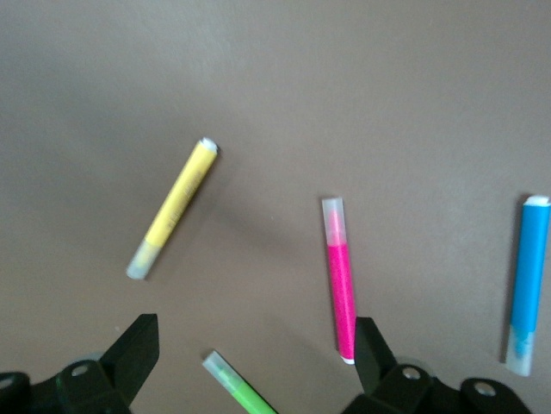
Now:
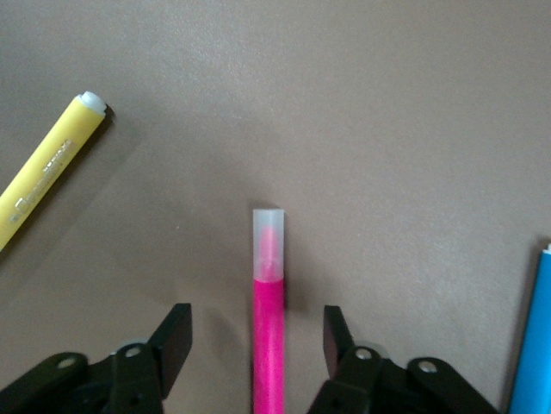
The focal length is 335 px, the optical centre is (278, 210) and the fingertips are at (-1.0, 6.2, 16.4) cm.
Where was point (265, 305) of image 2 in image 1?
[337, 260]
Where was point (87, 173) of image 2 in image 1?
[208, 192]
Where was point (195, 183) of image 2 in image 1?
[280, 188]
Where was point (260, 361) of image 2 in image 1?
[338, 297]
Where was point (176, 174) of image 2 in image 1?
[266, 184]
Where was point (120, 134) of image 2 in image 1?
[226, 163]
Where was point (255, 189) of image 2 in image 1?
[320, 186]
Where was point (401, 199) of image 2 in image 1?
[420, 180]
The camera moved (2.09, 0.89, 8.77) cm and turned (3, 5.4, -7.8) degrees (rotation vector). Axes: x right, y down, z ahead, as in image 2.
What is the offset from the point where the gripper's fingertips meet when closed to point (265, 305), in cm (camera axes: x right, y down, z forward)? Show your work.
Same point in image 1: (337, 260)
Lens distortion: small
Without the rotation = (337, 260) rotated by (-3, -5.4, 7.8) degrees = (297, 283)
Parallax in x = 297 - 265 = 32 px
Pixels from centre = 297 - 278 = 19 px
Depth = (focal length × move right - pixels from centre × move ahead) / parallax = (335 × 2.09 - 19 × 8.77) / 32 = (700.15 - 166.63) / 32 = 533.52 / 32 = 16.7 cm
Right of the camera = (x - centre x) × depth / focal length = (265 - 278) × 16.7 / 335 = -0.6 cm
Down from the camera = (y - centre y) × depth / focal length = (305 - 210) × 16.7 / 335 = 4.7 cm
From the fingertips = (right, down, depth) - fingertips = (-0.6, 4.7, 16.7) - (-1.0, 6.2, 16.4) = (0.4, -1.5, 0.3) cm
Between the fingers? maybe
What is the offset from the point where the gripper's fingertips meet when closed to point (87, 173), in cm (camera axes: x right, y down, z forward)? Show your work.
Same point in image 1: (208, 192)
Lens distortion: small
Without the rotation = (208, 192) rotated by (-3, -5.4, 7.8) degrees = (177, 198)
Parallax in x = 177 - 87 = 90 px
Pixels from centre = 177 - 278 = -101 px
Depth = (focal length × move right - pixels from centre × move ahead) / parallax = (335 × 2.09 - (-101) × 8.77) / 90 = (700.15 - (-885.77)) / 90 = 1585.92 / 90 = 17.6 cm
Right of the camera = (x - centre x) × depth / focal length = (87 - 278) × 17.6 / 335 = -10.0 cm
Down from the camera = (y - centre y) × depth / focal length = (173 - 210) × 17.6 / 335 = -1.9 cm
From the fingertips = (right, down, depth) - fingertips = (-10.0, -1.9, 17.6) - (-1.0, 6.2, 16.4) = (-9.0, -8.1, 1.2) cm
Between the fingers? no
